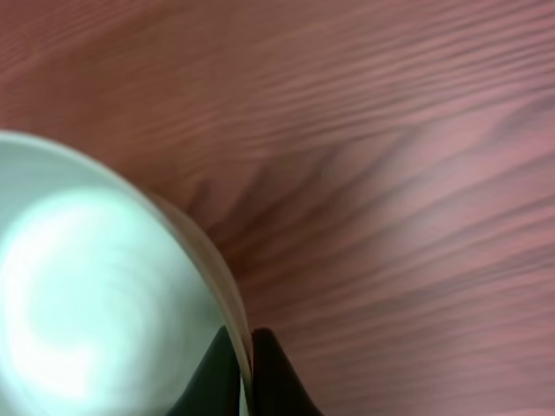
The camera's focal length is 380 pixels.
[INFO] depth of the spot at (542, 292): 15.1 centimetres
[INFO] depth of the spot at (316, 135): 16.9 centimetres
[INFO] depth of the spot at (359, 141): 16.6 centimetres
[INFO] depth of the spot at (283, 78): 17.2 centimetres
[INFO] depth of the spot at (110, 268): 12.8 centimetres
[INFO] depth of the spot at (550, 148): 15.1 centimetres
[INFO] distance from camera to the spot at (320, 133): 16.9 centimetres
[INFO] distance the spot at (320, 133) to the spot at (542, 292): 10.7 centimetres
